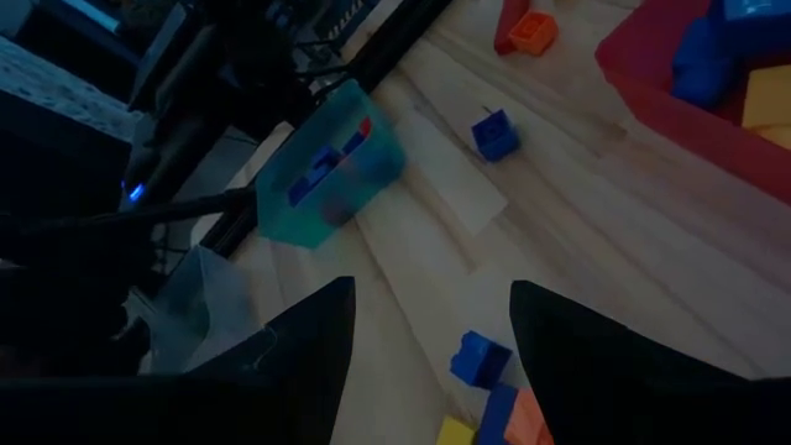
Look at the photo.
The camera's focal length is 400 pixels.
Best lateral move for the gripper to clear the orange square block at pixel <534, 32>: left.
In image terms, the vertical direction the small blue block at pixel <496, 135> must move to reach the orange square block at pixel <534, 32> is up.
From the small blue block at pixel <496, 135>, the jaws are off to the left as seen in the photo.
